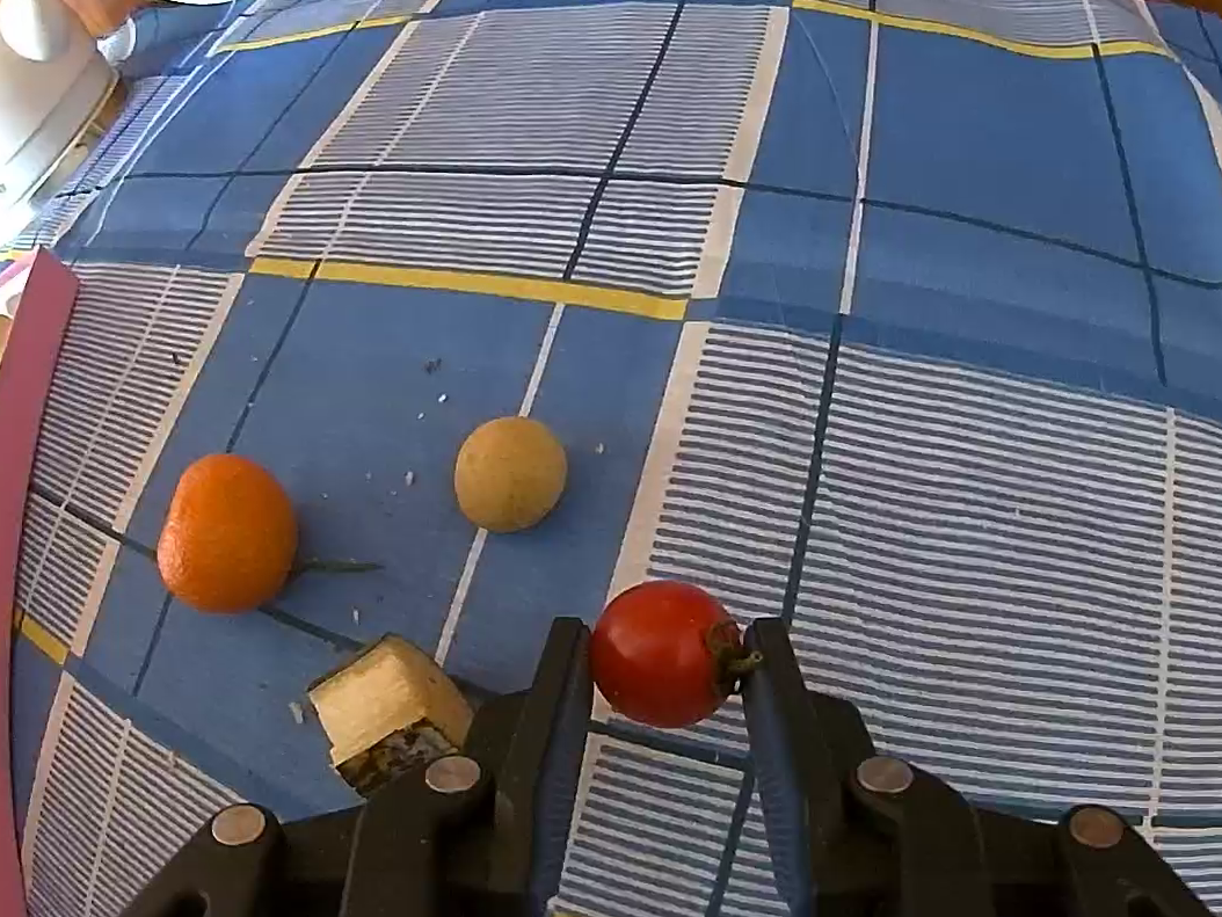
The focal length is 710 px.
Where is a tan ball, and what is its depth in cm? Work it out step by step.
Pixel: (509, 467)
Endpoints: (510, 416), (510, 531)
Size in the image = 531 - 416 = 115 px
True size: about 2.6 cm
Distance from the camera = focal length * true size / size in the image = 710 * 2.6 / 115 = 16.1 cm
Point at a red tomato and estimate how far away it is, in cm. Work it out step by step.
Pixel: (670, 655)
Endpoints: (611, 601), (717, 706)
Size in the image = sqrt((717 - 611)^2 + (706 - 601)^2) = 149 px
True size: about 2.4 cm
Distance from the camera = focal length * true size / size in the image = 710 * 2.4 / 149 = 11.4 cm
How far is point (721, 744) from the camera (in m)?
0.141
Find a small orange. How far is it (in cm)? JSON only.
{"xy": [226, 546], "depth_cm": 14.6}
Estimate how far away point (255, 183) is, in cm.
24.4
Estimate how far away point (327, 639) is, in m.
0.163
